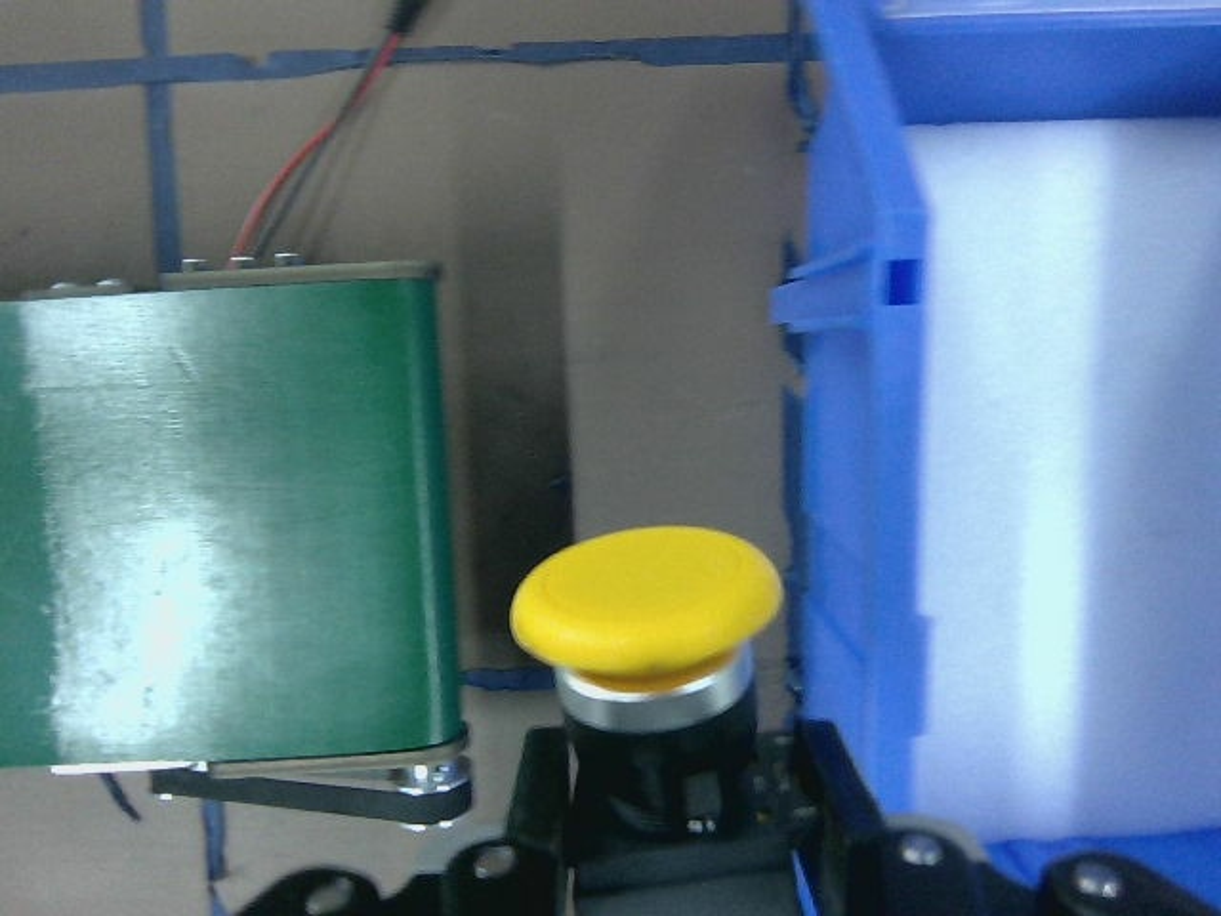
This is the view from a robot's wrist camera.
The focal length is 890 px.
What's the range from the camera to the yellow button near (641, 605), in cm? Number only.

13.3

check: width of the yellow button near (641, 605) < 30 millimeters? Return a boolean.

false

